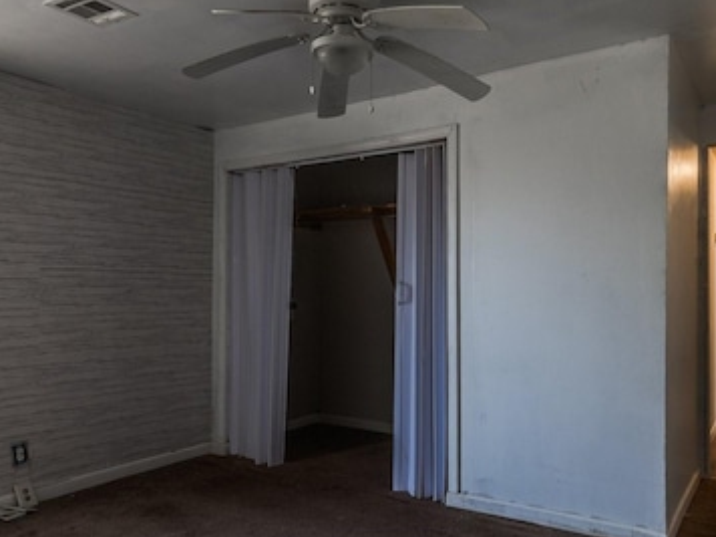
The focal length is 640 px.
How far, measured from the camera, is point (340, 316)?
19.1ft

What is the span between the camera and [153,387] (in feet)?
14.3

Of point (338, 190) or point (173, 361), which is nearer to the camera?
point (173, 361)

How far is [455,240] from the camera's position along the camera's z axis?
353 centimetres

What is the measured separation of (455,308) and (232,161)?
83.1 inches

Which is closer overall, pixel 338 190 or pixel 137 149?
pixel 137 149

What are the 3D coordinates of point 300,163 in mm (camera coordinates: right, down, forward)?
(-375, -702, 4383)

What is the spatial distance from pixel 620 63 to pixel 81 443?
12.1 feet

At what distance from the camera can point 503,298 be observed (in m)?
3.35

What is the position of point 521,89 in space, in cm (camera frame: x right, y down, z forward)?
(87, -94, 334)

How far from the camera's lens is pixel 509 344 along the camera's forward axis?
10.9 ft

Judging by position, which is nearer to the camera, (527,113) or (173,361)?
(527,113)

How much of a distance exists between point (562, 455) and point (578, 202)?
4.20 ft

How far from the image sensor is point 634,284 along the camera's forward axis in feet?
9.65

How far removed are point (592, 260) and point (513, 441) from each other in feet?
3.39

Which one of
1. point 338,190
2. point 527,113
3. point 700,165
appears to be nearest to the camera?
point 527,113

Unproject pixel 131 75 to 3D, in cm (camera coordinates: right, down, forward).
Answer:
(-122, -105, 360)

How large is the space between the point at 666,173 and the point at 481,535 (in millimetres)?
1947

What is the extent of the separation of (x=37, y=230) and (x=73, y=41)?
1146 millimetres

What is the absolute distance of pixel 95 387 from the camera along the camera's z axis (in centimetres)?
399

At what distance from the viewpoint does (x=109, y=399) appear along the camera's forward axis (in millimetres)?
4067

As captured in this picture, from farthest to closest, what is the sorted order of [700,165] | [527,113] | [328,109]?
1. [700,165]
2. [527,113]
3. [328,109]

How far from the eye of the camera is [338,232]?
19.2 feet
